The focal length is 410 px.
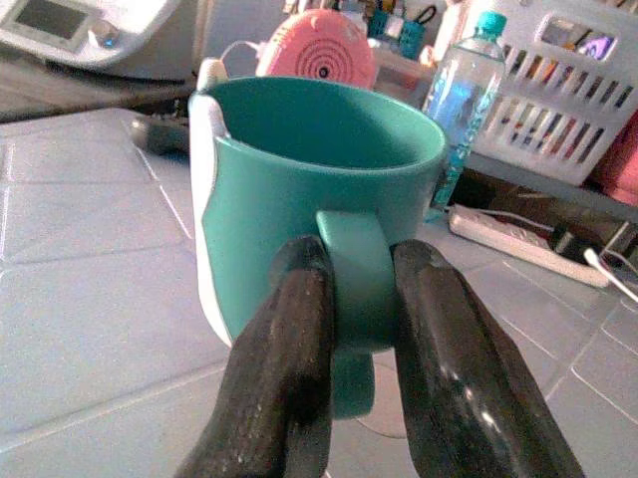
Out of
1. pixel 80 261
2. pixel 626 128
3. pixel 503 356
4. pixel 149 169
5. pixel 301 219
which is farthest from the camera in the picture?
pixel 626 128

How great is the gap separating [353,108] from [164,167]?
268 mm

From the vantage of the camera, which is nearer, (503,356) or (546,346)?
(503,356)

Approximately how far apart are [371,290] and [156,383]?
0.127m

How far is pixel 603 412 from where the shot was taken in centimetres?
24.6

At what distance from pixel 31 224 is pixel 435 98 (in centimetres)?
38.2

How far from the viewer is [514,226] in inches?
19.05

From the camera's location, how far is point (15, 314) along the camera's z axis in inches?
7.02

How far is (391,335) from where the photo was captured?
8.2cm

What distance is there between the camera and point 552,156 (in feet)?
1.666

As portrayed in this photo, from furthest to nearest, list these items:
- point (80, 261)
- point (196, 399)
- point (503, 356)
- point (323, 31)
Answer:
1. point (323, 31)
2. point (80, 261)
3. point (196, 399)
4. point (503, 356)

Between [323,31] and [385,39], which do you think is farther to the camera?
[385,39]

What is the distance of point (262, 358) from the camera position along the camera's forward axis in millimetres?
61

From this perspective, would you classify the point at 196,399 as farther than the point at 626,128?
No

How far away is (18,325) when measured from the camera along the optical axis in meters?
0.174

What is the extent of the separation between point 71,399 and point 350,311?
0.131m

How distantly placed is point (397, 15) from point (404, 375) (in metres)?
0.738

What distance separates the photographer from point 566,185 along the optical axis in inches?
20.31

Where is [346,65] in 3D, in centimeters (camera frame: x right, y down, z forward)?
(3.1, -19.0, 45.9)

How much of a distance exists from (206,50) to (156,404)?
782mm

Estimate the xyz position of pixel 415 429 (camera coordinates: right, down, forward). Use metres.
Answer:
(0.017, 0.035, 0.070)

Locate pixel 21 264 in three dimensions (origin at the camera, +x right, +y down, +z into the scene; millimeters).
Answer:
(-154, 17, 208)

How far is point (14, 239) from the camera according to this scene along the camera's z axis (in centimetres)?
22.4
